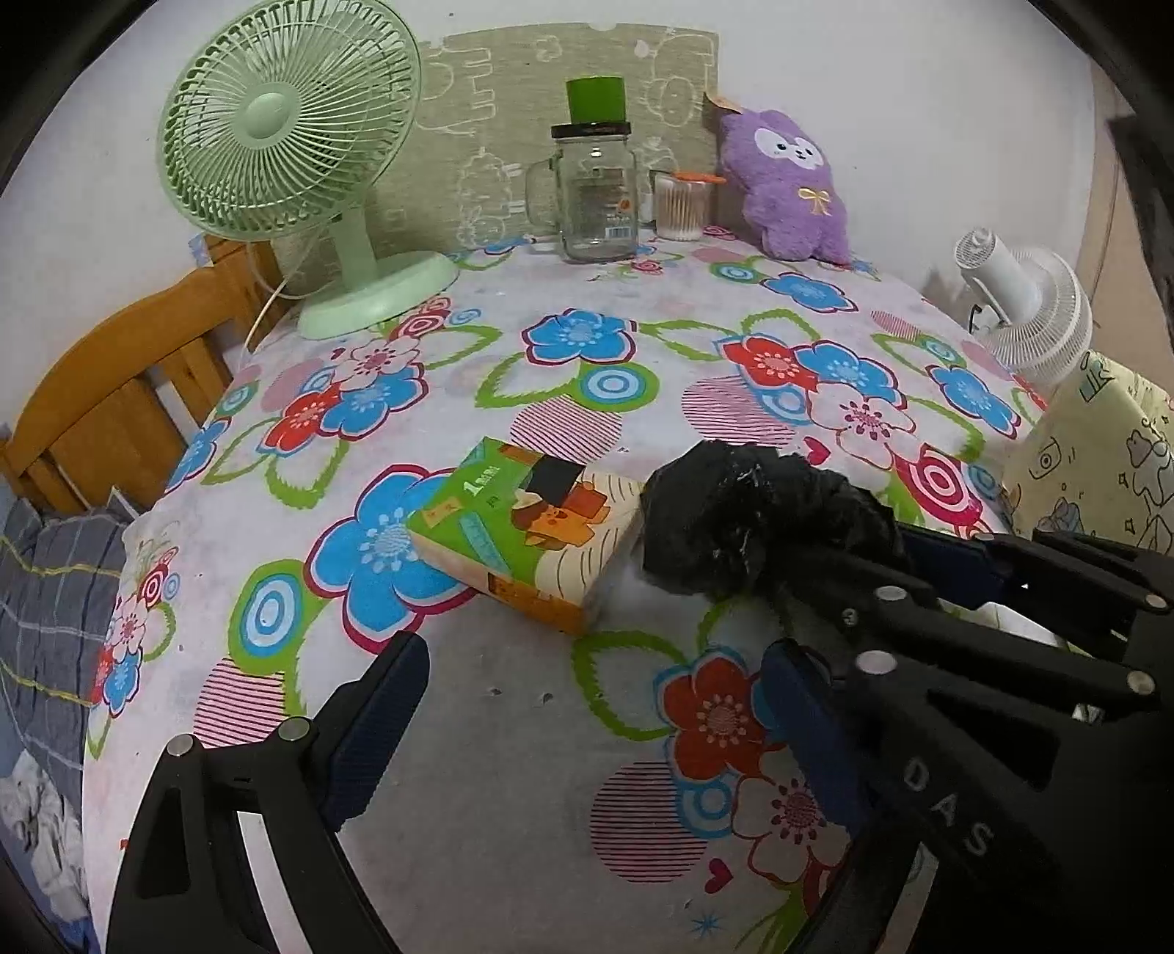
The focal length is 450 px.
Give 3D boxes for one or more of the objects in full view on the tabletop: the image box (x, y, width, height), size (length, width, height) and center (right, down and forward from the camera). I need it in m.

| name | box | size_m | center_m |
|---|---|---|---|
| green cardboard box | [406, 437, 236, 198] | [0.072, 0.053, 0.027] | [-0.020, 0.020, 0.158] |

